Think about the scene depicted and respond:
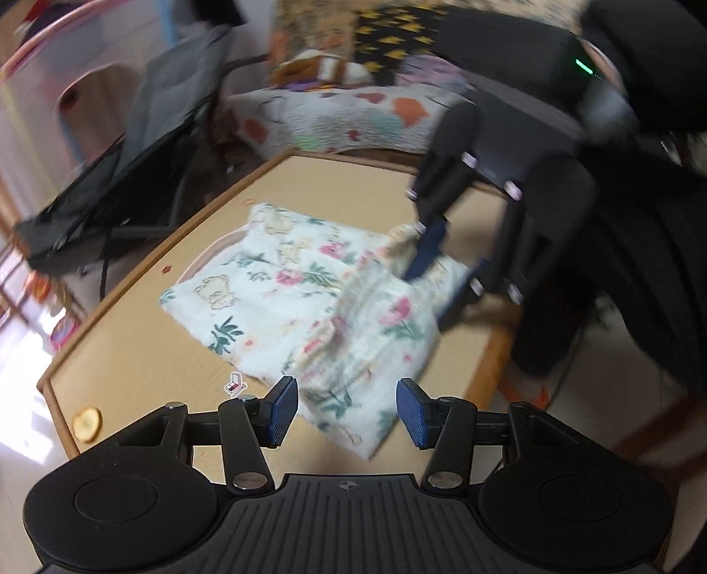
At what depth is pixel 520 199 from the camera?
153mm

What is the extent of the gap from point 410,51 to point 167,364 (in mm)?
1256

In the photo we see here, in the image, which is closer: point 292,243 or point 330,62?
point 292,243

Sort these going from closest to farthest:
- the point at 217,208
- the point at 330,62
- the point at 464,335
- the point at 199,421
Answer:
the point at 199,421 → the point at 464,335 → the point at 217,208 → the point at 330,62

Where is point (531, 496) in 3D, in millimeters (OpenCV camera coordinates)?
(34, 36, 48)

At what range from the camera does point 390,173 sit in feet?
1.32

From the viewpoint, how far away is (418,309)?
20.7 cm

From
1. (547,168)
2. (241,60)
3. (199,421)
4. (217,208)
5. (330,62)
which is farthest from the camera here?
(241,60)

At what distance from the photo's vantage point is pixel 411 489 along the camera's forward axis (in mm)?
58

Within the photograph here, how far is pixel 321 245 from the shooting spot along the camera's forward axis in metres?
0.27

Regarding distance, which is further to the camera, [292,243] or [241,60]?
[241,60]

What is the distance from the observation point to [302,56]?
1.02 metres

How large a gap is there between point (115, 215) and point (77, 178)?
502 mm

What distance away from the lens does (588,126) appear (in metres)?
0.10

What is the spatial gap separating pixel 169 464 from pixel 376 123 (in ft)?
3.25

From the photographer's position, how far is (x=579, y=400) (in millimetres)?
664

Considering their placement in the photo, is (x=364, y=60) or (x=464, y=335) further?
(x=364, y=60)

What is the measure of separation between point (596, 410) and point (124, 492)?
915 mm

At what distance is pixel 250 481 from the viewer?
6.1cm

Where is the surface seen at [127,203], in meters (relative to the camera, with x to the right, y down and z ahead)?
(-0.501, -0.235, 0.602)

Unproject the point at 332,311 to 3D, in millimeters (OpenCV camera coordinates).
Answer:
(-10, 2, 196)

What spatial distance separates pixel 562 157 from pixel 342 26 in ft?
4.79

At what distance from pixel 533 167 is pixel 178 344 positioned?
294 mm
